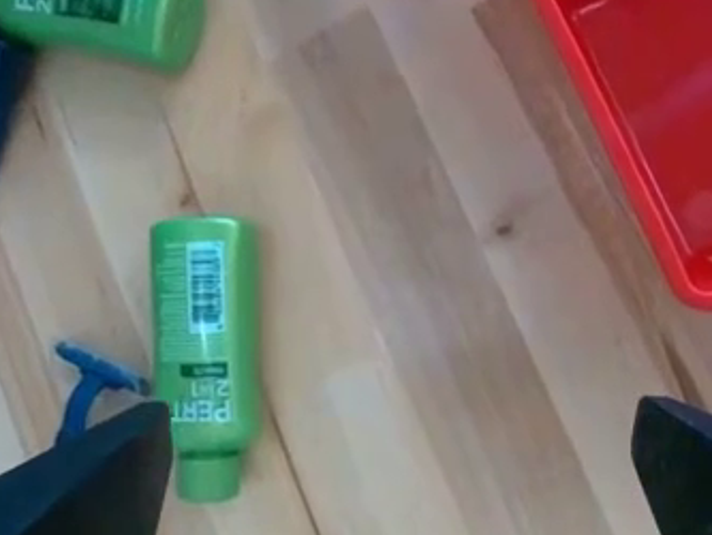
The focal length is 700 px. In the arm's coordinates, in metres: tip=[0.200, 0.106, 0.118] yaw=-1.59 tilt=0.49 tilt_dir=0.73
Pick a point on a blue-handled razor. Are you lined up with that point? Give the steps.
Blue-handled razor: pixel (97, 375)
Spot straight below the gripper: (518, 375)
Offset right in the image ≈ -0.155 m
Offset up in the image ≈ -0.003 m
Image right, in the arm's axes = (cos(yaw), sin(yaw)) = (cos(-1.59), sin(-1.59)) = (-0.019, -1.000)
Image up, in the arm's axes = (-sin(yaw), cos(yaw)) = (1.000, -0.019)
Move = offset right × image right + offset up × image up = -0.155 × (-0.019, -1.000) + (-0.003) × (1.000, -0.019) = (0.000, 0.155) m
New position = tip + move = (0.200, 0.106) + (0.000, 0.155) = (0.200, 0.261) m
Length of the move = √(0.000² + 0.155²) = 0.155 m
Lined up (within 0.02 m)? 0.155 ≥ 0.02, so no
